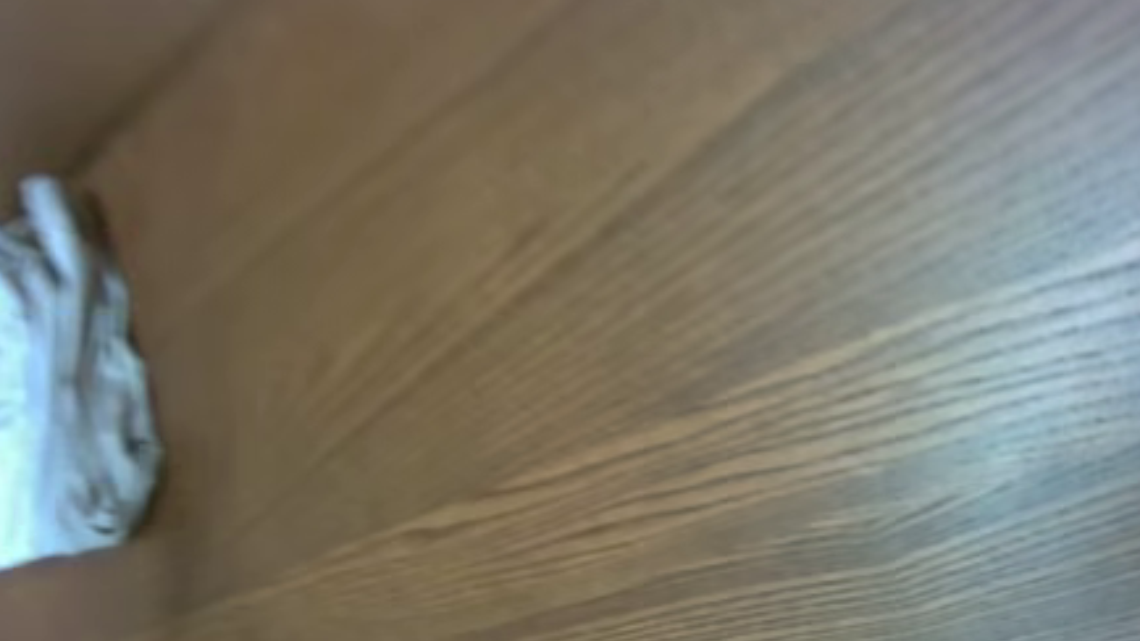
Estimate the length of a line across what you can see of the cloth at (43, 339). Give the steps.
True size ~ 29.7 cm
Edges: (38, 177), (51, 555)
Apparent size = sqrt((51 - 38)**2 + (555 - 177)**2) = 378 px
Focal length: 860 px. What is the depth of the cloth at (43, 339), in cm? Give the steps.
Distance from the camera = focal length * true size / apparent size = 860 * 29.7 / 378 = 67.6 cm
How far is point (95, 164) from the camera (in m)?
0.686
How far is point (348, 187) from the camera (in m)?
0.521
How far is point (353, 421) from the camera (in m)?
0.531
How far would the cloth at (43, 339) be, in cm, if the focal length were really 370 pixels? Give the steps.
Distance from the camera = focal length * true size / apparent size = 370 * 29.7 / 378 = 29.1 cm
